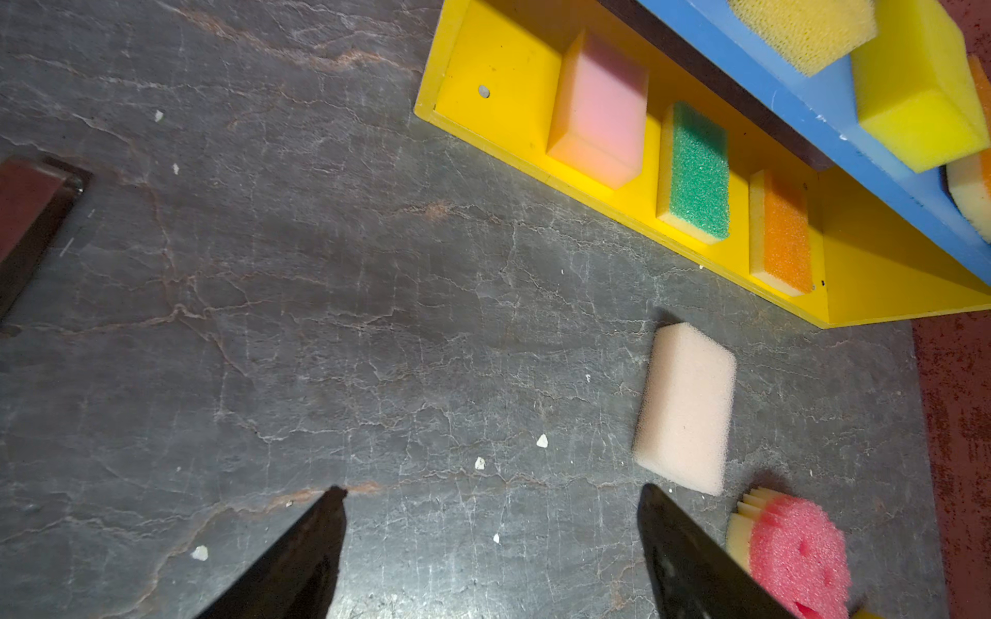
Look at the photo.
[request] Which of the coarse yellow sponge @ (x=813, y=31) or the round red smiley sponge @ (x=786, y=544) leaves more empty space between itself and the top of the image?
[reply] The round red smiley sponge.
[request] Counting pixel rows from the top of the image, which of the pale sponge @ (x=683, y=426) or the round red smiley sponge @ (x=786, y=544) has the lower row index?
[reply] The pale sponge.
